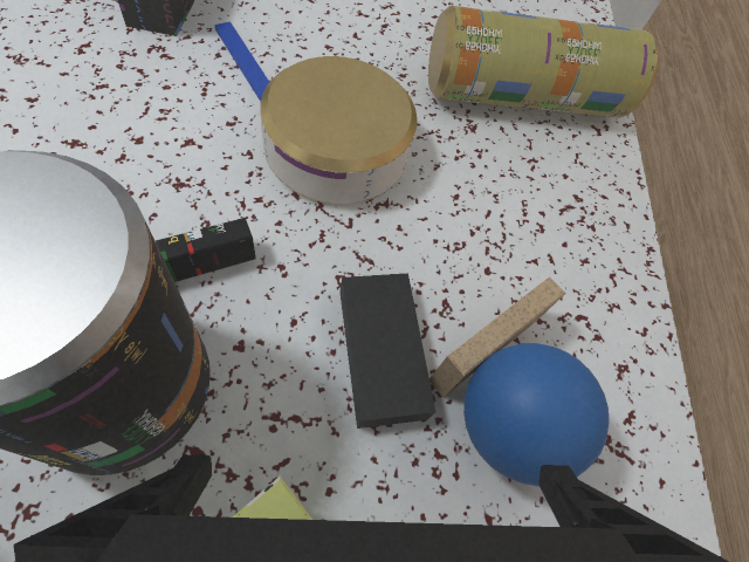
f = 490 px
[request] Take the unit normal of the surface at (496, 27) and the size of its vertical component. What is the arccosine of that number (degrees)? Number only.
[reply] 14
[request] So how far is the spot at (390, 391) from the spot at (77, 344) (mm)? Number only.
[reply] 130
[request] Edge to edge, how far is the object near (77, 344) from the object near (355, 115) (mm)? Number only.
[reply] 91
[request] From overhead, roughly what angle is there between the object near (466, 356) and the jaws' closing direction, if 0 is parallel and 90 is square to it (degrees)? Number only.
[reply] 40
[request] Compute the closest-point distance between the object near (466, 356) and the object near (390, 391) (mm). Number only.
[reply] 4
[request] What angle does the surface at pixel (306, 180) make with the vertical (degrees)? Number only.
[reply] 0
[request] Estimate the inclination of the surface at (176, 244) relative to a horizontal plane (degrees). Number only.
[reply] 0
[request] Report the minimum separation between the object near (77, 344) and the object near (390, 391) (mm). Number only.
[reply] 62
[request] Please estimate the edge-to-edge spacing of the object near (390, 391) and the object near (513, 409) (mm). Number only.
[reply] 12
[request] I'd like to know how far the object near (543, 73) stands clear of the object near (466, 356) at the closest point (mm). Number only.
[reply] 134
